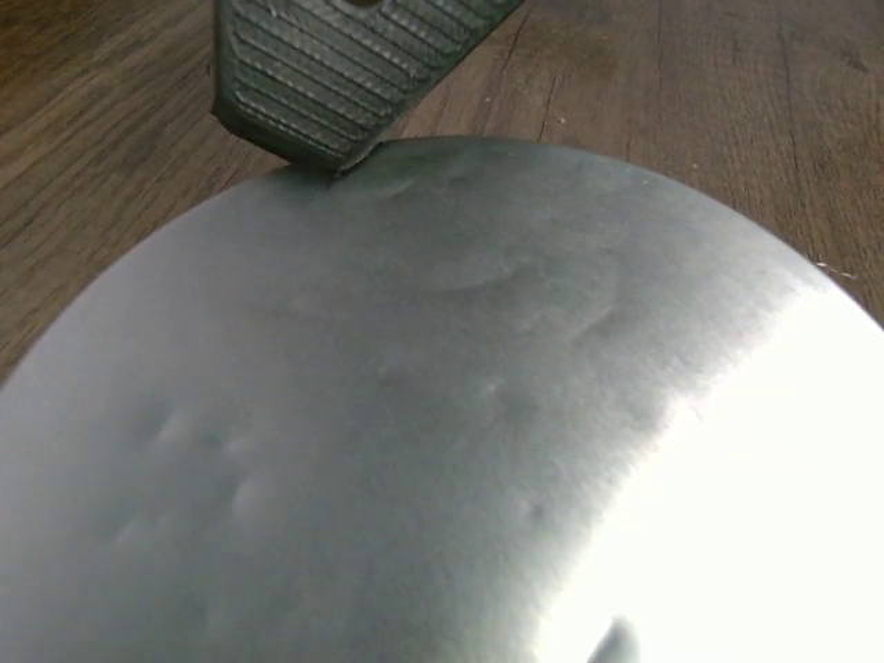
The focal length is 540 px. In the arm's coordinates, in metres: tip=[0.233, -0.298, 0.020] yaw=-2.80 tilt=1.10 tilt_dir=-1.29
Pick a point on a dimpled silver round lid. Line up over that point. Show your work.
Dimpled silver round lid: pixel (486, 401)
Where the gripper would land: (451, 533)
Gap right in the image ≈ -0.002 m
Gap up in the image ≈ -0.007 m (measured parallel to the ground, though from here the point appears above the landing spot)
Image right, in the arm's axes = (cos(yaw), sin(yaw)) = (cos(-2.80), sin(-2.80)) = (-0.942, -0.335)
Image up, in the arm's axes = (-sin(yaw), cos(yaw)) = (0.335, -0.942)
Move = gap right · image right + gap up · image up = -0.002 · (-0.942, -0.335) + (-0.007) · (0.335, -0.942) = (0.000, 0.007) m
Goal = tip + move = (0.233, -0.298) + (0.000, 0.007) = (0.233, -0.291) m
Distance to move = √(0.000² + 0.007²) = 0.007 m
Lined up already (within 0.02 m)? 0.007 < 0.02, so yes
